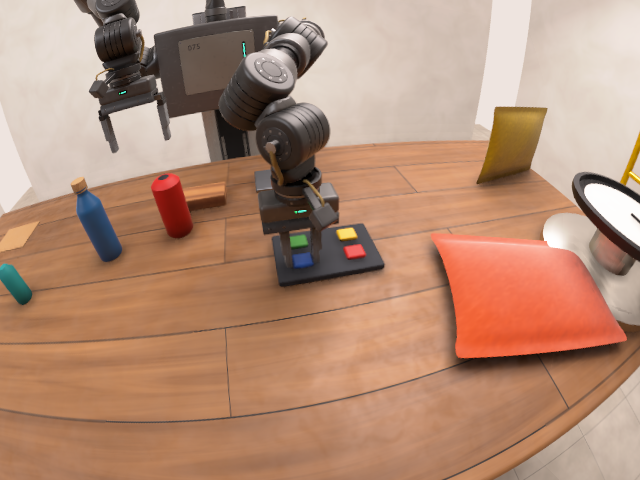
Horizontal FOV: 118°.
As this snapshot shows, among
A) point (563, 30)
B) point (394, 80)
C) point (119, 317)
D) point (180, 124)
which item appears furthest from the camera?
point (394, 80)

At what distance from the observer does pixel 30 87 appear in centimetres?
163.8

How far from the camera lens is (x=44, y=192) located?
7.493 feet

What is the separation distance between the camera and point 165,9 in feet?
5.560

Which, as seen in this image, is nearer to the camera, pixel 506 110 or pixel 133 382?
pixel 133 382

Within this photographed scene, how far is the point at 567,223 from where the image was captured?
56.7cm

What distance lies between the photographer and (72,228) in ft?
2.062

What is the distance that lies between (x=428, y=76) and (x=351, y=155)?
230.4cm

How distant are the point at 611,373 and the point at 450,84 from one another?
9.832 ft

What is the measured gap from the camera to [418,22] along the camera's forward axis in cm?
216.1

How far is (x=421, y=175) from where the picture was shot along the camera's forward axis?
2.543ft

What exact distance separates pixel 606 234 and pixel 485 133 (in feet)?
11.859

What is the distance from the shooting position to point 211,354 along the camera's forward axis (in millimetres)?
396

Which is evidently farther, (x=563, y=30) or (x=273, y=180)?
(x=563, y=30)

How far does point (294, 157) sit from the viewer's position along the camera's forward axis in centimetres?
34.8

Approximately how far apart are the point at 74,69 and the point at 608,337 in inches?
129.85

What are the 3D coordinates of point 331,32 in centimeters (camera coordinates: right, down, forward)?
(9.4, -168.8, 212.7)

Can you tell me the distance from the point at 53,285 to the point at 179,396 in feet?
1.368

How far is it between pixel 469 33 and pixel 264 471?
10.998 ft

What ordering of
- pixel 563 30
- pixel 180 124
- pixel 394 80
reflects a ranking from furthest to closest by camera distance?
pixel 394 80, pixel 180 124, pixel 563 30

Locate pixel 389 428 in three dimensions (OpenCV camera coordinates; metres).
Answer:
(0.083, 0.225, 0.316)

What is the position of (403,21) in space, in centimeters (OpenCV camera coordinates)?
(72.0, -188.5, 214.2)

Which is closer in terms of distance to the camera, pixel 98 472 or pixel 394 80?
pixel 98 472
